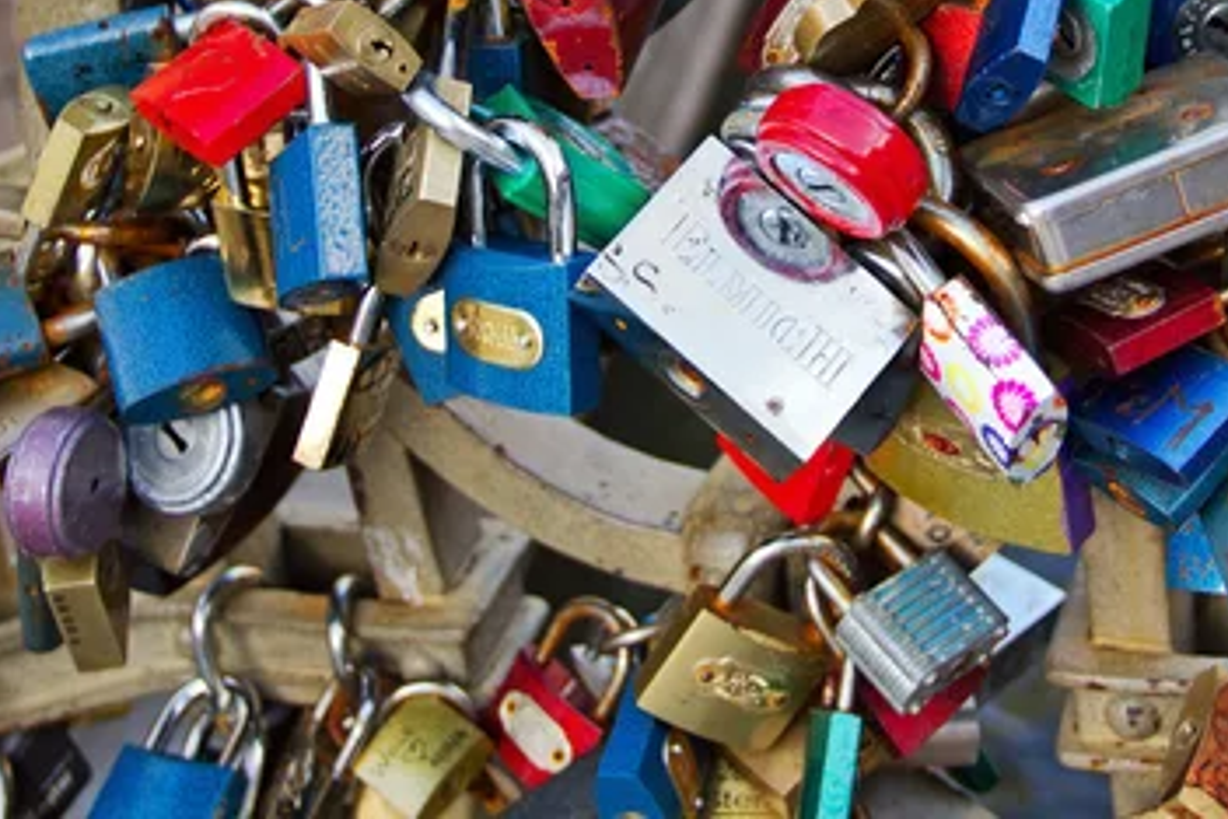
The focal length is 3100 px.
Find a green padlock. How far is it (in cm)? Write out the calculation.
Location: (586, 169)
Endpoints: (488, 99), (631, 218)
Span in pixels = √((631 − 488)² + (218 − 99)²) = 186 px
Physical span ≈ 3.9 cm
Distance from the camera = focal length × physical span ÷ span in pixels = 3100 × 3.9 ÷ 186 = 65.0 cm
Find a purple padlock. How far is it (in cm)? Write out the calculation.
Location: (64, 484)
Endpoints: (50, 554), (82, 407)
Span in pixels = √((82 − 50)² + (554 − 407)²) = 150 px
Physical span ≈ 3.2 cm
Distance from the camera = focal length × physical span ÷ span in pixels = 3100 × 3.2 ÷ 150 = 66.1 cm
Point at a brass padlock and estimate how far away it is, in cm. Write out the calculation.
Location: (739, 656)
Endpoints: (680, 729), (830, 540)
Span in pixels = √((830 − 680)² + (729 − 540)²) = 241 px
Physical span ≈ 5.4 cm
Distance from the camera = focal length × physical span ÷ span in pixels = 3100 × 5.4 ÷ 241 = 69.5 cm
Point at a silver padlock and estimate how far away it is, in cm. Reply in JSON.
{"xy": [1142, 169], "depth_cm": 59.1}
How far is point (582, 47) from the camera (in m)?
0.637
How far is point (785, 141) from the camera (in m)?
0.595
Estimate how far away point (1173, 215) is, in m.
0.595
